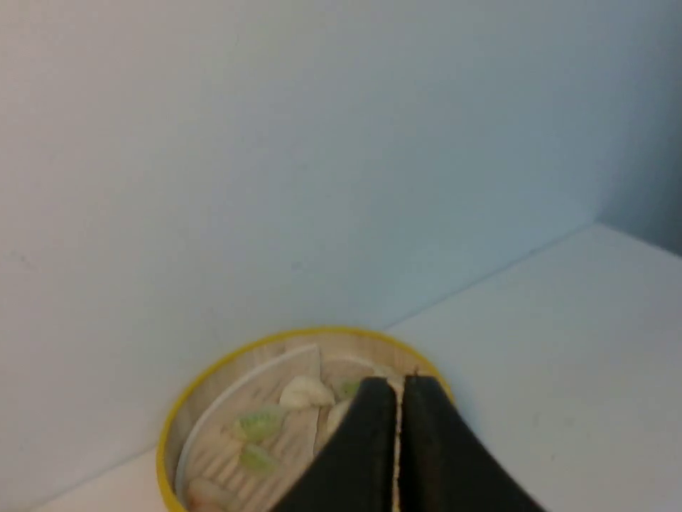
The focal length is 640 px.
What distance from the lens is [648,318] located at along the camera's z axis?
2.520 feet

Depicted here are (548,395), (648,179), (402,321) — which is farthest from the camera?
(648,179)

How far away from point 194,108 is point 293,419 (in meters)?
0.297

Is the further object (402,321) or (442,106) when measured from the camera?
(402,321)

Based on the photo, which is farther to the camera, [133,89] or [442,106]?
[442,106]

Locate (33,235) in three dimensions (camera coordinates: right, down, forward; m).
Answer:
(-0.230, -0.015, 0.502)

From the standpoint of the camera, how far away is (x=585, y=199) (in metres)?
0.924

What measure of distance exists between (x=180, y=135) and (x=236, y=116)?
0.050 m

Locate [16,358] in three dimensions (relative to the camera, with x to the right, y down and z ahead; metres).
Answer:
(-0.259, 0.083, 0.536)

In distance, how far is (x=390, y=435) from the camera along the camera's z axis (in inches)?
3.61

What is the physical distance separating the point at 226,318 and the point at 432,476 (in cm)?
57.3

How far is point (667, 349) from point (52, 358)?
635 mm

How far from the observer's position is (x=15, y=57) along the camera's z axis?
0.446 meters

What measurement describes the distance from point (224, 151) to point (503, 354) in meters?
0.390

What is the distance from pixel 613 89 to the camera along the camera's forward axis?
848mm

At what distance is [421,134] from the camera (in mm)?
685

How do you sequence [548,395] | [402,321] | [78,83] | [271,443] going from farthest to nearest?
1. [402,321]
2. [548,395]
3. [271,443]
4. [78,83]

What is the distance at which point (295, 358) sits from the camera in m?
0.673

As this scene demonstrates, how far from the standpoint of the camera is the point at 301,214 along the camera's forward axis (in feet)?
2.092

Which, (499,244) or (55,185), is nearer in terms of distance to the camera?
(55,185)

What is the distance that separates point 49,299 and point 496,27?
509 mm

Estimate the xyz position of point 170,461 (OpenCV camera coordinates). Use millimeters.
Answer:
(-144, 174, 555)

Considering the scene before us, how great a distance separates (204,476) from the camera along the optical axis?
0.566 metres
